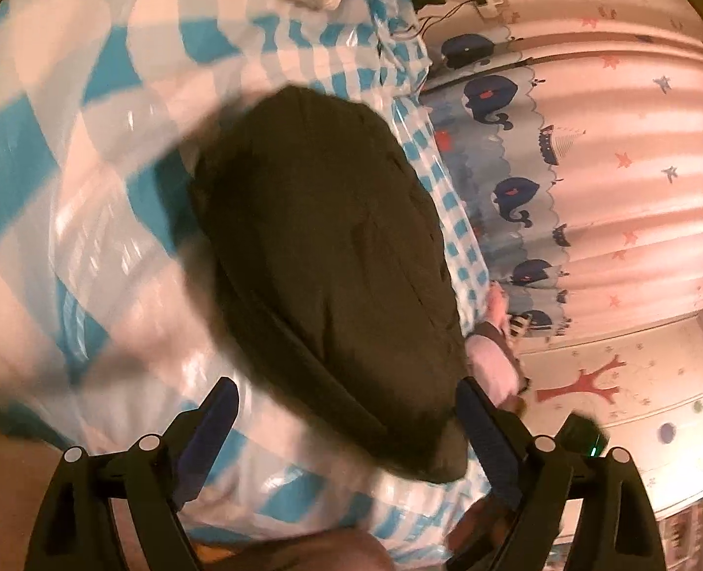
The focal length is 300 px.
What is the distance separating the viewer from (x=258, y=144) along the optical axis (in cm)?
16.6

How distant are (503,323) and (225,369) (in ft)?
4.700

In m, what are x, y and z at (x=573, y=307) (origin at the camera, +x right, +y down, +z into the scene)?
(1.307, 0.110, 1.431)

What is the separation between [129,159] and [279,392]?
0.183m

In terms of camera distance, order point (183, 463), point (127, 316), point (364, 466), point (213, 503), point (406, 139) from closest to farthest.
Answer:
point (183, 463)
point (127, 316)
point (213, 503)
point (364, 466)
point (406, 139)

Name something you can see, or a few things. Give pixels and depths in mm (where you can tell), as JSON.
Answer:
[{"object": "checked bed cover", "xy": [76, 185]}, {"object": "whale-print curtain", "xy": [519, 195], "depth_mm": 1142}]

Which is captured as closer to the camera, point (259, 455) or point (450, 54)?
point (259, 455)

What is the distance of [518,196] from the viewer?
1149 mm

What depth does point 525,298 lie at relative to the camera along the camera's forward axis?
1518 millimetres

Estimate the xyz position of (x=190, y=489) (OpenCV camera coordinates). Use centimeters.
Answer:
(-4.6, 5.8, 6.3)

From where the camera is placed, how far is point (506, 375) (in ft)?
2.915

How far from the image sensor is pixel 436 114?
101.4cm

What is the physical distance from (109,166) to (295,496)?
26.4 cm

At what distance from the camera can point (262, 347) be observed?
0.572 ft

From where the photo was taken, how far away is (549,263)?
1.200 meters

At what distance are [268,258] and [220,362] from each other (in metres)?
0.072

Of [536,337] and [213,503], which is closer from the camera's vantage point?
[213,503]

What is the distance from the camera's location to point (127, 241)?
12.0cm
